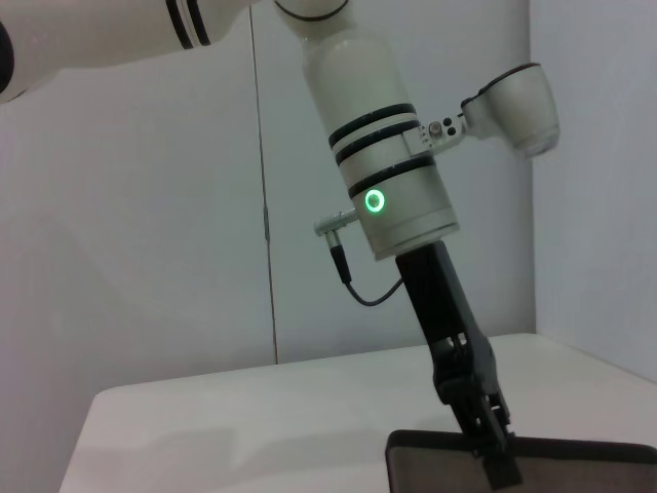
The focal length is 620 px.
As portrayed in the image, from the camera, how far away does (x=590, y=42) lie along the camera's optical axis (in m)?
0.732

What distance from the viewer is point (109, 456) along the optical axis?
22.34 inches

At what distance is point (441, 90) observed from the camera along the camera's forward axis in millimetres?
835

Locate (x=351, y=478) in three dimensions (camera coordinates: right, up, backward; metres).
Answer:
(0.013, -0.185, -0.503)

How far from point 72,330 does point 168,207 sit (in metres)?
0.190

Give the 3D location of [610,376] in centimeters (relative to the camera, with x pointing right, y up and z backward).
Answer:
(31.2, -14.5, -71.2)

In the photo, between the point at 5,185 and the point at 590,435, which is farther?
the point at 5,185

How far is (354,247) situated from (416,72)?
0.245 metres

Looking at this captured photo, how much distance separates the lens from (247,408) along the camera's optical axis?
0.665 meters

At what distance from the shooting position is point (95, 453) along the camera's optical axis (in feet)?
1.883

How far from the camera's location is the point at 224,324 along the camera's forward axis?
0.810 meters

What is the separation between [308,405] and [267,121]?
354 mm

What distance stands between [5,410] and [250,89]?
1.623 feet

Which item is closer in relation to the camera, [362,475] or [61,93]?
[362,475]

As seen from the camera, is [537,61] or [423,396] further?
[537,61]

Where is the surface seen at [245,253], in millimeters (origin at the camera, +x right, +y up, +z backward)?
(-116, -6, -804)

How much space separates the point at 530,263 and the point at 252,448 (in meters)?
0.512

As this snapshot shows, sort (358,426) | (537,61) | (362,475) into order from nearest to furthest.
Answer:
(362,475), (358,426), (537,61)

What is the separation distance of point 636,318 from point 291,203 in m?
0.431

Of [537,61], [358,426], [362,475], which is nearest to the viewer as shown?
[362,475]

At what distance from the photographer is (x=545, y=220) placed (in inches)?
33.52

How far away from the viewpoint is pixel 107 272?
2.525 ft

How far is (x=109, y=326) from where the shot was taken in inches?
30.63
